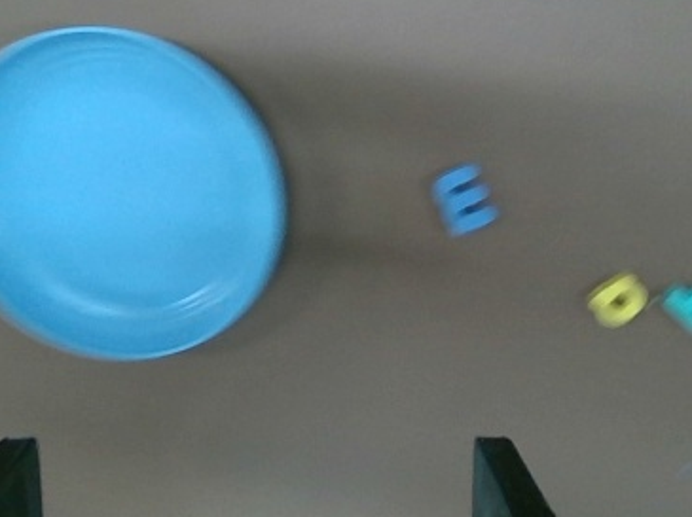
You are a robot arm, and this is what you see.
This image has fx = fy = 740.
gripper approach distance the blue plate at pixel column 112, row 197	0.27 m
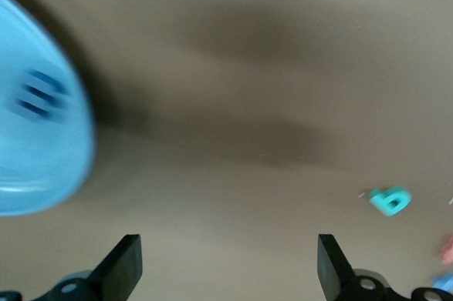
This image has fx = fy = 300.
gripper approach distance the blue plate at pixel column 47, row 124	0.06 m
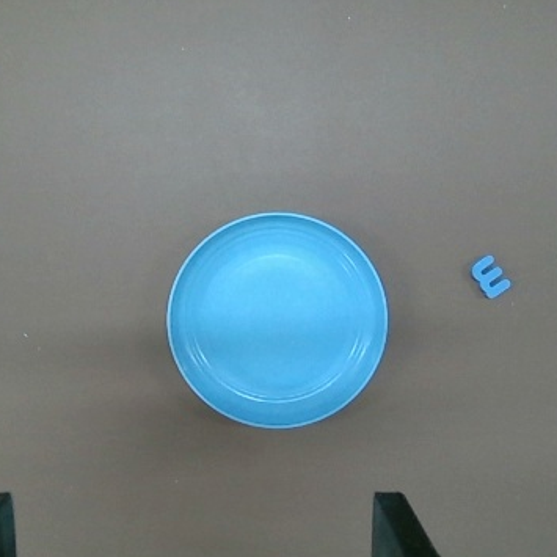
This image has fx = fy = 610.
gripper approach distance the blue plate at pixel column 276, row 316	0.40 m
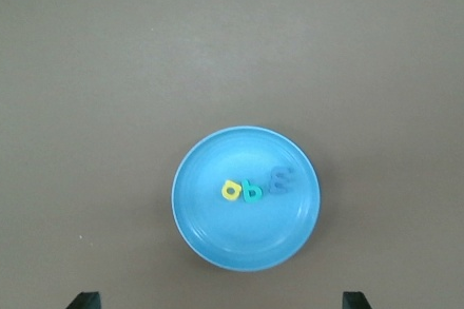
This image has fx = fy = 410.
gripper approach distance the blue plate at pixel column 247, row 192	0.39 m
